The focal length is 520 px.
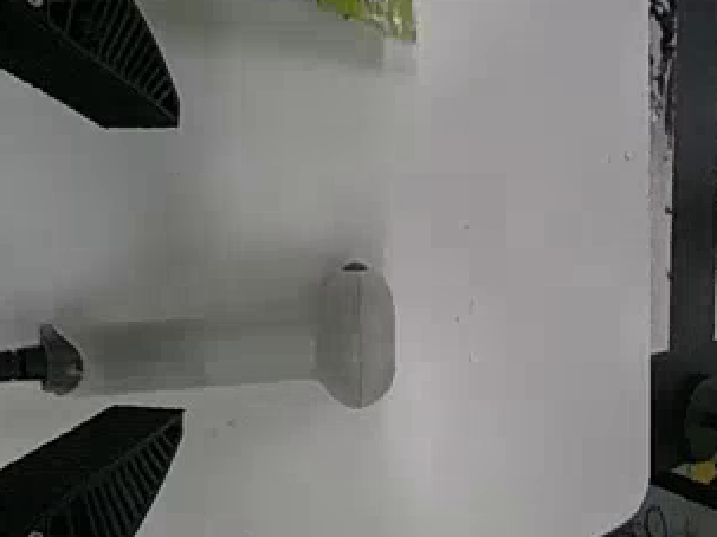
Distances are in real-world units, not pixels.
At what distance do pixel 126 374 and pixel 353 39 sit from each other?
21.6 cm

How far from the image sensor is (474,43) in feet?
1.10

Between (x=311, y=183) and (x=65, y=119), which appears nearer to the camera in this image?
(x=65, y=119)

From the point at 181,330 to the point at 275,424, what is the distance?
7.4cm

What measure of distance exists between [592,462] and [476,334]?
0.18m

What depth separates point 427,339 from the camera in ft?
1.08

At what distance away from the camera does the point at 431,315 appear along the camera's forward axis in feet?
1.08

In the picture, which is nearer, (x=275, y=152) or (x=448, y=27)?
(x=275, y=152)

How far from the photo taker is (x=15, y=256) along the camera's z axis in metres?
0.22

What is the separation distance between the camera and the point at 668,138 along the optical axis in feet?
5.75

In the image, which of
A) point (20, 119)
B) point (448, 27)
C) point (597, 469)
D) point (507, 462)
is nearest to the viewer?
point (20, 119)

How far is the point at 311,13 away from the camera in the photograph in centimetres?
28.0

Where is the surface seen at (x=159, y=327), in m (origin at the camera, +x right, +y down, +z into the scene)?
(-0.095, 0.028, 0.249)

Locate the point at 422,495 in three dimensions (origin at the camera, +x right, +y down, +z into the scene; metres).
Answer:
(0.042, 0.149, 0.334)

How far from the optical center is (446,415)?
34.1 cm

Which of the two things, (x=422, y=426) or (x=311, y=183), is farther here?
(x=422, y=426)

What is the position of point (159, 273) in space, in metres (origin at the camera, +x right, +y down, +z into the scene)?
(-0.095, 0.002, 0.248)

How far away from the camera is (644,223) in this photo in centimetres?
43.9

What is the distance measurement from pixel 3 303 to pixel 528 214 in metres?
0.32

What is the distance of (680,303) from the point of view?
184.3 cm

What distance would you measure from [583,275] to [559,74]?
0.510 ft

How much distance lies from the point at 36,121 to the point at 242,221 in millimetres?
98

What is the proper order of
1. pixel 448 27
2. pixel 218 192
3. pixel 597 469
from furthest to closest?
1. pixel 597 469
2. pixel 448 27
3. pixel 218 192
